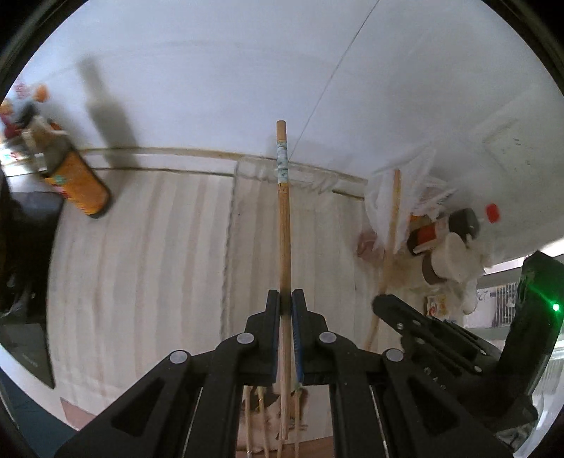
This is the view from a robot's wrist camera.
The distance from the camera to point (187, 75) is 167 mm.
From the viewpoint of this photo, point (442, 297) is 404 mm away.
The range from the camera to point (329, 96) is 202 mm.
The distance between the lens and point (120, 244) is 272 mm.
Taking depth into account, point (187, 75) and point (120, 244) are 264 mm apart.
